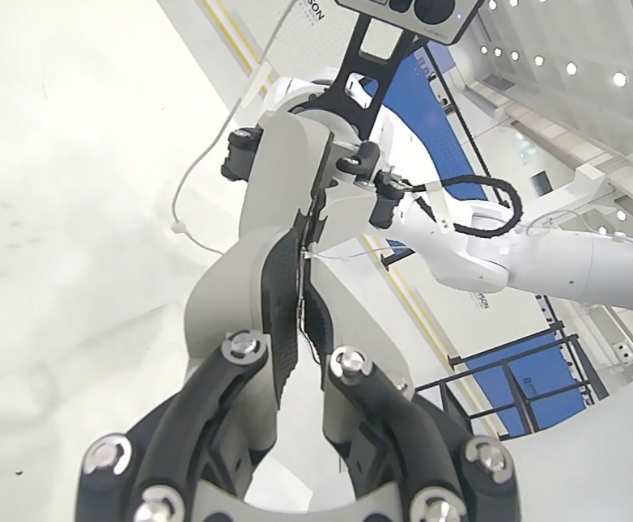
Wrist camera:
sensor-to-point (323, 450) distance	163.2 cm
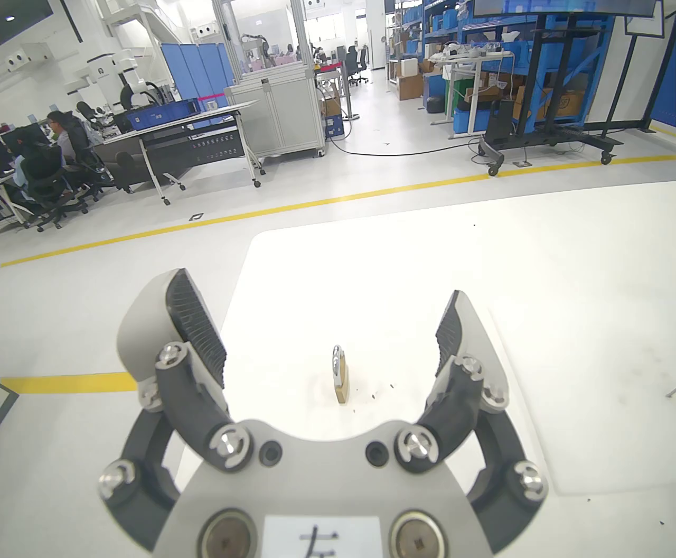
sensor-to-point (193, 10) distance	330.8 cm
